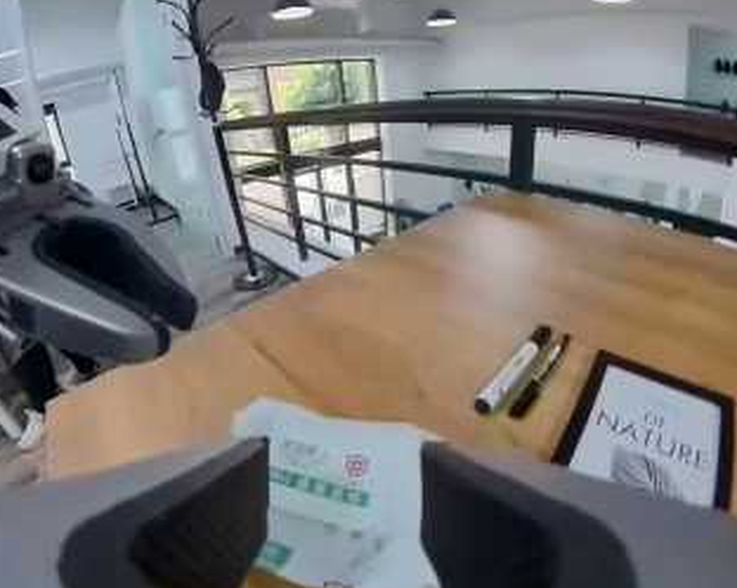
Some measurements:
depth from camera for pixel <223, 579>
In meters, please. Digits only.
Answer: 0.069
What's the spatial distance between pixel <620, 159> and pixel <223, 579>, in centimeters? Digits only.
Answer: 641.1
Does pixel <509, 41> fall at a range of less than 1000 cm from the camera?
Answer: Yes.
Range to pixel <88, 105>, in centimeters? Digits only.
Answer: 333.0
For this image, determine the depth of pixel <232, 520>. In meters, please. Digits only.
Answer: 0.076
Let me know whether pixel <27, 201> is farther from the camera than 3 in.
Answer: Yes.
